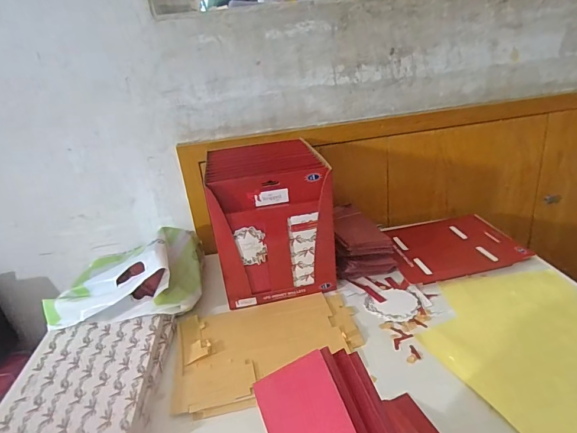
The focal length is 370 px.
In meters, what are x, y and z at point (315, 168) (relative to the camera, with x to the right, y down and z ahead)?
(0.046, -0.079, 0.612)

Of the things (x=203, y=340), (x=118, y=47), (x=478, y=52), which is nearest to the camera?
(x=203, y=340)

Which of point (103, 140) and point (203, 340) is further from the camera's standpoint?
point (103, 140)

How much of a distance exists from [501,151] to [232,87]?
64.7cm

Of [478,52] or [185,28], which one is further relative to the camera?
[478,52]

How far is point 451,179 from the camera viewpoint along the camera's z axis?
90.0 centimetres

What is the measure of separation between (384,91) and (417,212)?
0.307 meters

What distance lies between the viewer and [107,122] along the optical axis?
773mm

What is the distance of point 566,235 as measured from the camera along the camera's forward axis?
112.4 cm

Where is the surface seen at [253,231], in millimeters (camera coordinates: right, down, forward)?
(-58, 25, 616)

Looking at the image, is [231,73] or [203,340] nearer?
[203,340]

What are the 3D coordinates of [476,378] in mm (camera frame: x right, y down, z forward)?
(247, 213, 483)

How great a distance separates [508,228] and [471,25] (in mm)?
520

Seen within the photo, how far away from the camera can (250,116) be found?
80.6 cm

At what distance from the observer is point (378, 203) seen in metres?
0.900

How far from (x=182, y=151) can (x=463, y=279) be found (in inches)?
24.07

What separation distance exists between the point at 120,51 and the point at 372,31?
19.89 inches

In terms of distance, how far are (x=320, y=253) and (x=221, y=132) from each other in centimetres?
35.5

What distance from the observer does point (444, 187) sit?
2.970 ft

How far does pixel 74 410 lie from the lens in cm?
48.2

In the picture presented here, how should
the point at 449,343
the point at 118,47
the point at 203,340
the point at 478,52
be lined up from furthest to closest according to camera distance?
the point at 478,52, the point at 118,47, the point at 203,340, the point at 449,343

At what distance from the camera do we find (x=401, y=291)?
0.662 m

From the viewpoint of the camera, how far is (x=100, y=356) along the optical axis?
0.564 m
